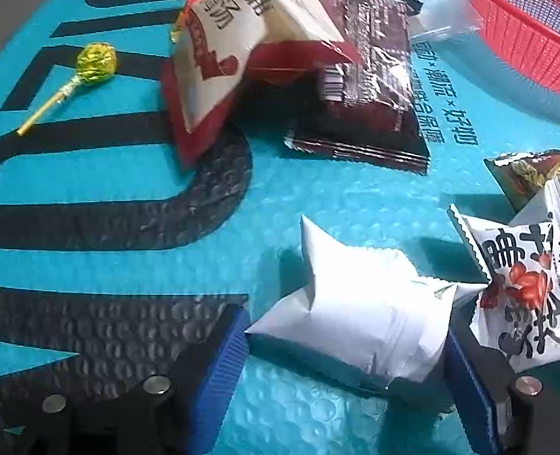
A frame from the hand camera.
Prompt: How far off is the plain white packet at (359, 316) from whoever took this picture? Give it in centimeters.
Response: Its depth is about 10.0 cm.

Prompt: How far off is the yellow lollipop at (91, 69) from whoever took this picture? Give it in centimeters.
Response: Its depth is about 18.3 cm.

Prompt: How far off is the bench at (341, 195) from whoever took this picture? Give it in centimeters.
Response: Its depth is about 16.0 cm.

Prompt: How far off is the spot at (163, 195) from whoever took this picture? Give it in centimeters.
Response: Its depth is about 15.8 cm.

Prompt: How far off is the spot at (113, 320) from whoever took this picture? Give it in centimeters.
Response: Its depth is about 12.9 cm.

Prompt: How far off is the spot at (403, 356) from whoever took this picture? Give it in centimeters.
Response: Its depth is about 9.8 cm.

